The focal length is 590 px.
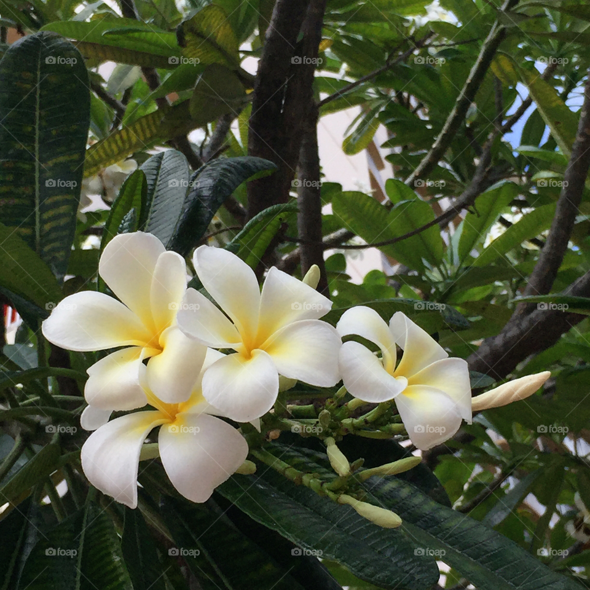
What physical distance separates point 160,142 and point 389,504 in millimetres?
752

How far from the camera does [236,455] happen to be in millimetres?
306

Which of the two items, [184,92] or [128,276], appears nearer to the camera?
[128,276]

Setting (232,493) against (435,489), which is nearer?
(232,493)

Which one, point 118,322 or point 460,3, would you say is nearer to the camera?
point 118,322

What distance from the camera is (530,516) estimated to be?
1382 mm

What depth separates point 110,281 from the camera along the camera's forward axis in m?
0.36

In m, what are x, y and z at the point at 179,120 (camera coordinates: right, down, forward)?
(-0.18, -0.27, 0.90)

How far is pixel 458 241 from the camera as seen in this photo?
3.64 feet

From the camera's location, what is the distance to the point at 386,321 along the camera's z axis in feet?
1.72

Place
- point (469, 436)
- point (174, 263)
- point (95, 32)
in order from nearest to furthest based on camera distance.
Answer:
1. point (174, 263)
2. point (95, 32)
3. point (469, 436)

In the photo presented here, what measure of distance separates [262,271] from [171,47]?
1.21ft

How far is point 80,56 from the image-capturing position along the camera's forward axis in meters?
0.58

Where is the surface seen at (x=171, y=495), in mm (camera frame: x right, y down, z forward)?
(-106, 172, 502)

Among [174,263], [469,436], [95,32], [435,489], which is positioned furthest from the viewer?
[469,436]

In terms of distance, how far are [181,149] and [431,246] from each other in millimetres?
467

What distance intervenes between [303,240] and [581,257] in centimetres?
66

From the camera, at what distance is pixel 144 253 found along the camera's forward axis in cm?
36

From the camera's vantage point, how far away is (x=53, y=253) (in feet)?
1.86

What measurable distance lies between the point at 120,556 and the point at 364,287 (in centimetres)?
84

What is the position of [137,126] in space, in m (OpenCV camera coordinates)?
(-0.24, -0.26, 0.89)

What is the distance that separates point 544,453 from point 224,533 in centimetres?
72

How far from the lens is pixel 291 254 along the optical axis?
43.4 inches
